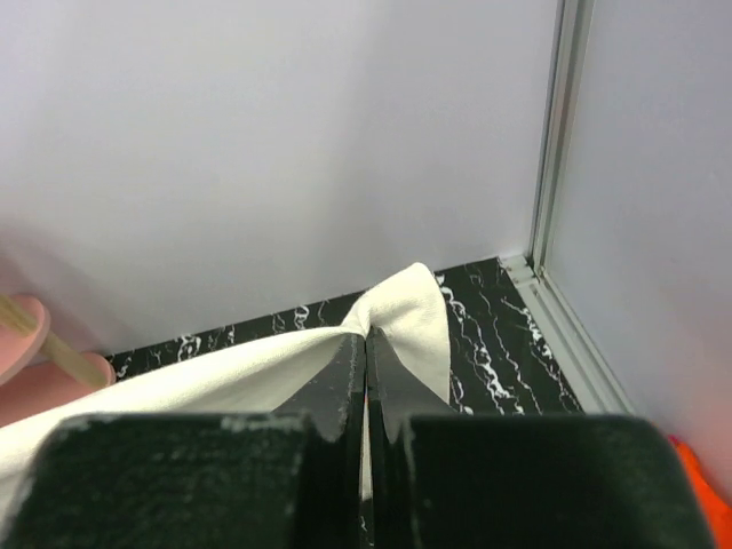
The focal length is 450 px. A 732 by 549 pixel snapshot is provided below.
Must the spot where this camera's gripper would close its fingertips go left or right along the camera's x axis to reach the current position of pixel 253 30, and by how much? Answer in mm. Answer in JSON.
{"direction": "left", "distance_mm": 129}

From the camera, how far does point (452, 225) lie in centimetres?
75.5

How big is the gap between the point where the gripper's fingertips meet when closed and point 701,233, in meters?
0.443

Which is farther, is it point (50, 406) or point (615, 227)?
point (50, 406)

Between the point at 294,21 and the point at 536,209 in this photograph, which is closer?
the point at 294,21

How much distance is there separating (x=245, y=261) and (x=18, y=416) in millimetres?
463

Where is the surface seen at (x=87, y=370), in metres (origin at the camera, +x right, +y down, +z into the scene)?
(-0.459, 0.147, 0.720)

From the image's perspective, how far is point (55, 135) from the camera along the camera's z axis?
1.755ft

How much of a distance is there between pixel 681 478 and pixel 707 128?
48.9 cm

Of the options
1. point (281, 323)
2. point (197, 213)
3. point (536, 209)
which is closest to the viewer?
point (197, 213)

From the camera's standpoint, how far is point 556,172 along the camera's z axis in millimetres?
676

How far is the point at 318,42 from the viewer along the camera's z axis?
1.686 ft

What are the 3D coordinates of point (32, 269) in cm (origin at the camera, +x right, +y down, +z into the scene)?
(-50.8, -1.5, 66.5)

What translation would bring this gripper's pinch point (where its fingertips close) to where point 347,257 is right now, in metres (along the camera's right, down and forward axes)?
(-0.038, -0.056, 0.614)

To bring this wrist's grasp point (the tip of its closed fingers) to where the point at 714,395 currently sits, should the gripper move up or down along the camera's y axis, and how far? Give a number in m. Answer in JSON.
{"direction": "down", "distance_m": 0.105}

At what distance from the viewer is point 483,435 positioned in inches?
1.32

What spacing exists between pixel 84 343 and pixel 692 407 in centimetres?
93.5

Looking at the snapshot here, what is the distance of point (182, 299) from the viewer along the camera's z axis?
30.03 inches

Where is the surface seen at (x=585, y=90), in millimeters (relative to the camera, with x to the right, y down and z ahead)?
(272, -239, 562)

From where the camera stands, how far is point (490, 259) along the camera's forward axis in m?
0.824

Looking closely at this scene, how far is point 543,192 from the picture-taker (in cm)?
71.0

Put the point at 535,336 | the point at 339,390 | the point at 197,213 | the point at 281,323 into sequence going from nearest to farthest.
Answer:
1. the point at 339,390
2. the point at 197,213
3. the point at 535,336
4. the point at 281,323

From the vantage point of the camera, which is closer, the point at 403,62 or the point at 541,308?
the point at 403,62

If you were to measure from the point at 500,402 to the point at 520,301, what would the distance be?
0.618ft

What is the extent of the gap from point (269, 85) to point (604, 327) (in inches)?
22.79

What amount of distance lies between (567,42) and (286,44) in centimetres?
33.9

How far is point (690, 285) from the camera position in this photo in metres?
0.472
